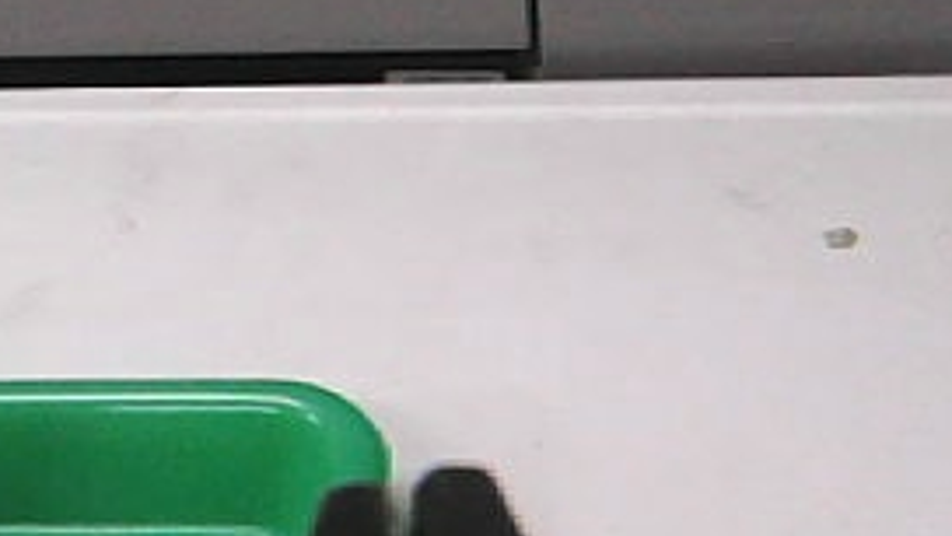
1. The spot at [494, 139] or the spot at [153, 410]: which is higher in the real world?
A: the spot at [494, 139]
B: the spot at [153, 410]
B
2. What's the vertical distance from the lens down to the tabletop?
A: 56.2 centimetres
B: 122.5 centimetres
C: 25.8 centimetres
C
